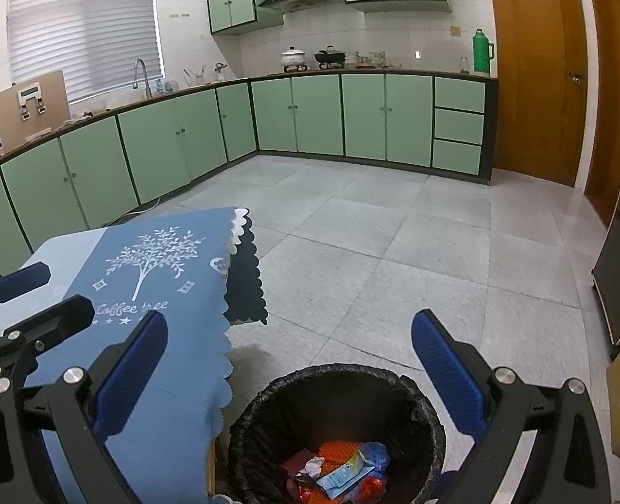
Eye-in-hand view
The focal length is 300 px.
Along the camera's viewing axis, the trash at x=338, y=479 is 47.6 centimeters out.
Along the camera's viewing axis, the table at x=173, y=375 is 28.8 centimeters out.
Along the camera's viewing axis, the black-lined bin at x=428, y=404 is 43.3 centimeters out.
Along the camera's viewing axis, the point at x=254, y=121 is 262.6 centimeters out.
